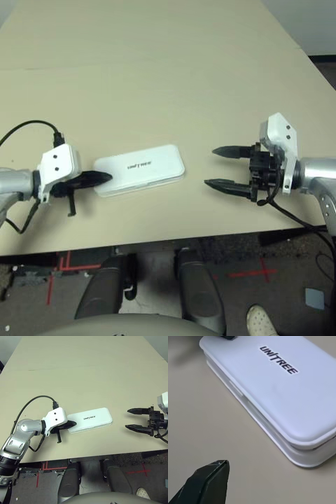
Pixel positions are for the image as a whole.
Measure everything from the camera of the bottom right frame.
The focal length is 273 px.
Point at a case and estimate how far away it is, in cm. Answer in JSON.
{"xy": [290, 386], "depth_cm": 22.2}
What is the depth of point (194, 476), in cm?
9.9
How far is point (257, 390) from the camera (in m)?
0.23
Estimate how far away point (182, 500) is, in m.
0.09
